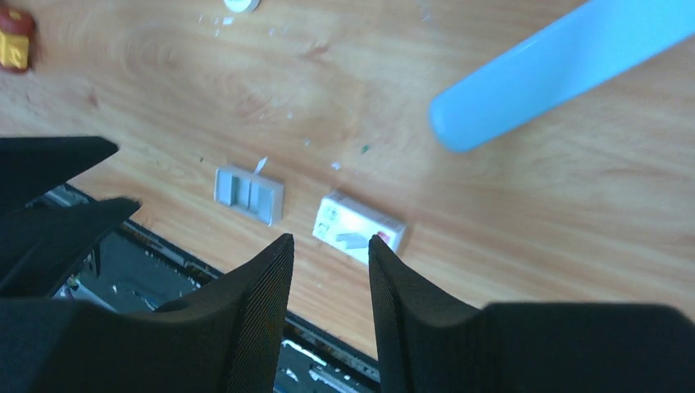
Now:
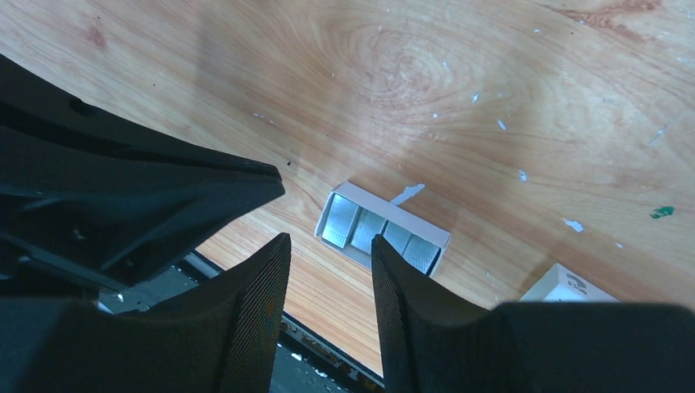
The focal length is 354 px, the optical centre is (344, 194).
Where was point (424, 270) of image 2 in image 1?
[268, 211]
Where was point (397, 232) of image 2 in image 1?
[252, 187]
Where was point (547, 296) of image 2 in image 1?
[321, 206]
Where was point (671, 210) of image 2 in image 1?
[367, 146]
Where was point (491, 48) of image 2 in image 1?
[275, 77]
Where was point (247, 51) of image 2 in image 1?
[171, 96]
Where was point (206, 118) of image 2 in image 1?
[155, 140]
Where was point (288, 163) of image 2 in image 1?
[200, 159]
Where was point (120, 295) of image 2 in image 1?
[114, 288]
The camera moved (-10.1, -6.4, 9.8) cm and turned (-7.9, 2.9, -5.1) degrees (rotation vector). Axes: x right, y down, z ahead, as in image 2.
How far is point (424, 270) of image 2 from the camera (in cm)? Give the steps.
Same point in image 1: (268, 211)
Lens distortion: small
Without the rotation = (268, 211) rotated by (7.9, -2.9, 5.1) degrees = (250, 154)
Shift in x = 250 - 424 = -174 px
Pixels from centre = 250 - 344 = -94 px
Depth = (focal length * move right - pixels from centre * move ahead) / shift = (354 * (-10.1) - (-94) * 9.8) / (-174) = (-3575.4 - (-921.2)) / (-174) = -2654.2 / (-174) = 15.3 cm
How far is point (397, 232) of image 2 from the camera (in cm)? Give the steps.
Same point in image 1: (252, 187)
Lens distortion: small
Without the rotation = (252, 187) rotated by (7.9, -2.9, 5.1) degrees = (234, 128)
Shift in x = 234 - 397 = -163 px
Pixels from centre = 234 - 344 = -110 px
Depth = (focal length * move right - pixels from centre * move ahead) / shift = (354 * (-10.1) - (-110) * 9.8) / (-163) = (-3575.4 - (-1078)) / (-163) = -2497.4 / (-163) = 15.3 cm
